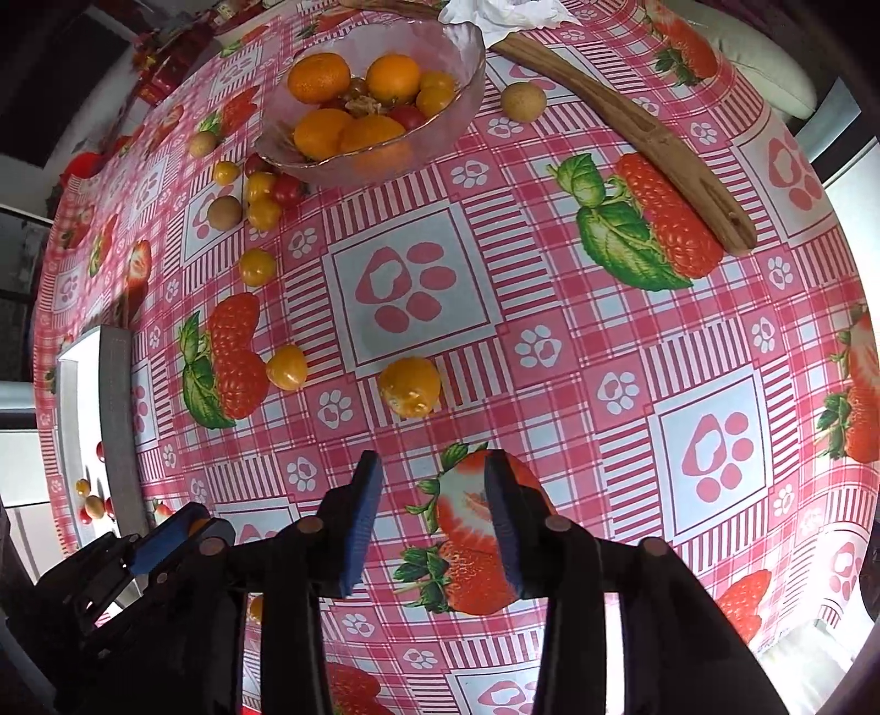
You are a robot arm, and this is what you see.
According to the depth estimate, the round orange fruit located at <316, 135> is 13.8 centimeters from the camera.
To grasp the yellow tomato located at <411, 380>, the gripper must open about 2.6 centimeters.
